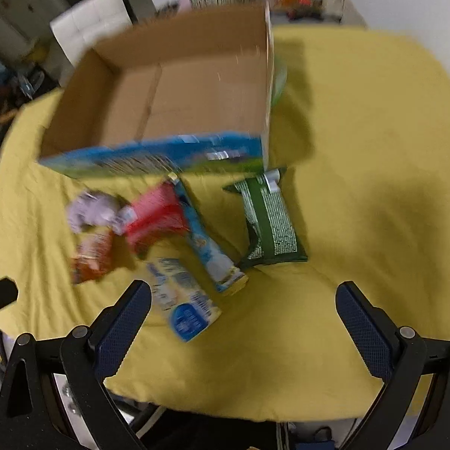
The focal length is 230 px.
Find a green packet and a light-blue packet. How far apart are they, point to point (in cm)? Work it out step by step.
Green packet: pixel (271, 222), depth: about 27.3 cm
Light-blue packet: pixel (207, 241), depth: about 28.0 cm
Gap across the image: about 8.0 cm
Depth gap = 28.0 - 27.3 = 0.7 cm
Distance = sqrt(gap across the image^2 + depth gap^2) = sqrt(8.0^2 + 0.7^2) = 8.0 cm
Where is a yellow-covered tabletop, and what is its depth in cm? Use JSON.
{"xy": [375, 196], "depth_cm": 25.9}
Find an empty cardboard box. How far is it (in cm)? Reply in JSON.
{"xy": [184, 91], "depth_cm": 34.1}
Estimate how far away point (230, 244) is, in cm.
28.9
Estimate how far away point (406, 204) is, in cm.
24.7
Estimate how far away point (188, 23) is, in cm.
27.7
